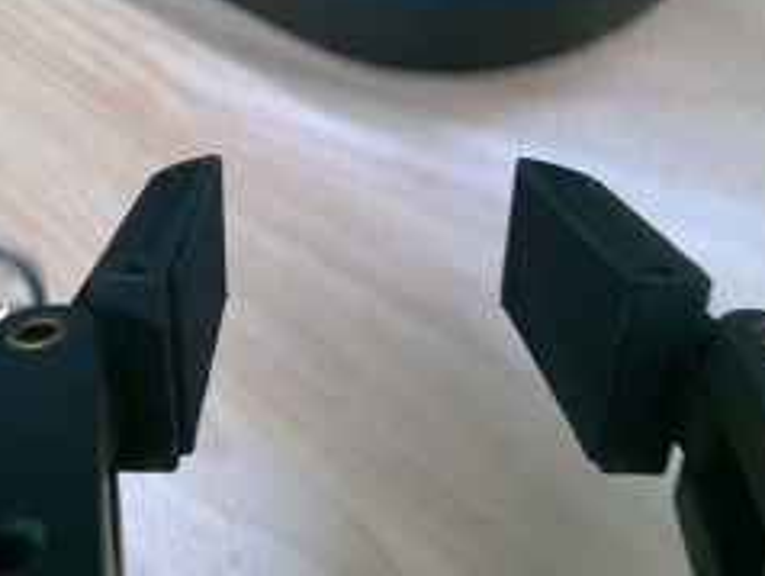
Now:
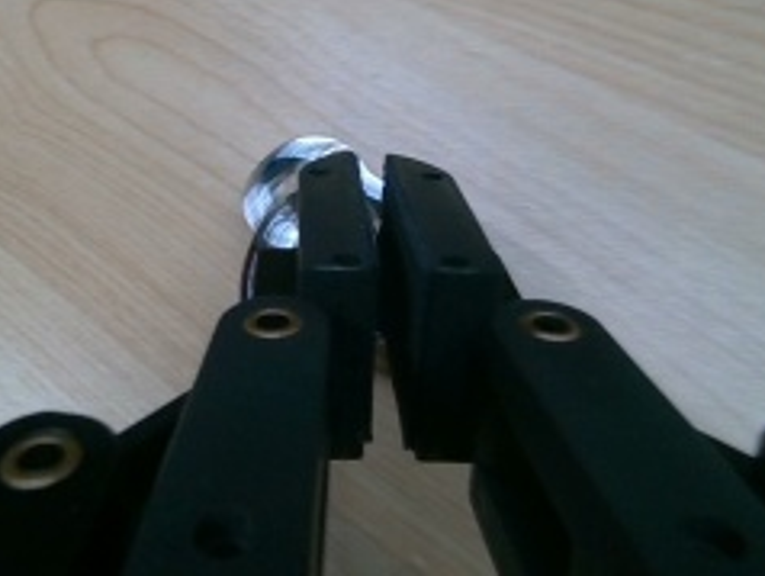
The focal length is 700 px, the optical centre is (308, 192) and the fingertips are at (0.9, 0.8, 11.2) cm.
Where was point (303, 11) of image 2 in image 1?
[91, 179]
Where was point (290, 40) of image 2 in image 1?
[79, 208]
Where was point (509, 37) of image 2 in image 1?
[250, 207]
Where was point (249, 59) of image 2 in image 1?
[46, 227]
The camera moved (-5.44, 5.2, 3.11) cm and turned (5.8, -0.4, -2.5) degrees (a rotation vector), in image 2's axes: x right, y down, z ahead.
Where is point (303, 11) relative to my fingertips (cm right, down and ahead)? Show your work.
In image 1: (91, 179)
Lens distortion: small
With the camera's turn undone = (91, 179) rotated by (-5.8, 0.4, 2.5) degrees = (95, 241)
Disparity in y = 241 − 11 = 230 px
Pixels from centre = 241 − 192 = 49 px
Depth = (focal length × move down − pixels from centre × move ahead) / disparity = (700 × 5.2 − 49 × 3.11) / 230 = (3640 − 152.39) / 230 = 3487.61 / 230 = 15.2 cm
Right of the camera = (x − centre x) × depth / focal length = (303 − 308) × 15.2 / 700 = -0.1 cm
Down from the camera = (y − centre y) × depth / focal length = (11 − 192) × 15.2 / 700 = -3.9 cm
From the fingertips = (right, down, depth) − fingertips = (-0.1, -3.9, 15.2) − (0.9, 0.8, 11.2) = (-1.0, -4.7, 4.0) cm
If I closed now, would that point be between the fingertips? no
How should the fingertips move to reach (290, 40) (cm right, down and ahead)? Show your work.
In image 1: (79, 208)
Lens distortion: small
With the camera's turn undone = (79, 208) rotated by (-5.8, 0.4, 2.5) degrees = (81, 269)
Disparity in y = 269 − 40 = 229 px
Pixels from centre = 269 − 192 = 77 px
Depth = (focal length × move down − pixels from centre × move ahead) / disparity = (700 × 5.2 − 77 × 3.11) / 229 = (3640 − 239.47) / 229 = 3400.53 / 229 = 14.8 cm
Right of the camera = (x − centre x) × depth / focal length = (290 − 308) × 14.8 / 700 = -0.4 cm
Down from the camera = (y − centre y) × depth / focal length = (40 − 192) × 14.8 / 700 = -3.2 cm
From the fingertips = (right, down, depth) − fingertips = (-0.4, -3.2, 14.8) − (0.9, 0.8, 11.2) = (-1.3, -4.0, 3.6) cm
If I closed now, would that point be between the fingertips? no
